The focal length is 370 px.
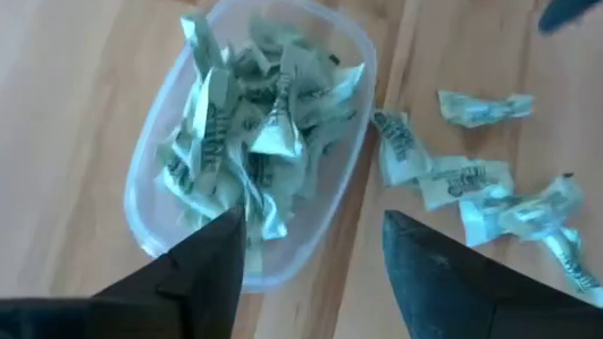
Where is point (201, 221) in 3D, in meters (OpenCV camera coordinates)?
(-0.051, 0.027, 0.187)

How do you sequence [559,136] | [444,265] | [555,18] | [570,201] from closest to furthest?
[444,265]
[555,18]
[570,201]
[559,136]

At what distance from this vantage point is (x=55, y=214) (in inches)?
7.58

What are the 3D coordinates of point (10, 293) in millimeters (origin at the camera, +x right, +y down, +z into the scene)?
(-151, 64, 184)

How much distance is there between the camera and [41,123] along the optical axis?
198 mm

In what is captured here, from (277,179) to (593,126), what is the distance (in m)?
0.231

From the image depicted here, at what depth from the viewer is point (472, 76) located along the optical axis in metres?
0.250

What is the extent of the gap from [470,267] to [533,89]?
0.773 ft

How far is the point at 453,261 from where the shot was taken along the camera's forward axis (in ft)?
0.249

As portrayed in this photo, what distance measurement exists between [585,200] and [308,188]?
0.194 metres

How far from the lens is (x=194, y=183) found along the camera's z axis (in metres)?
0.176

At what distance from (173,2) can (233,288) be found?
0.197 m

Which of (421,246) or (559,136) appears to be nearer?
(421,246)

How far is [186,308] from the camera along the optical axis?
0.196 ft

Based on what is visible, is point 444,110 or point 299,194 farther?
point 444,110

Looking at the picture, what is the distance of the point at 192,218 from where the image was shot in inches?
7.39

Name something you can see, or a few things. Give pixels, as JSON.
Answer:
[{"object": "clear container", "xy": [149, 186]}]

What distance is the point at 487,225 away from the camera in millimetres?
227
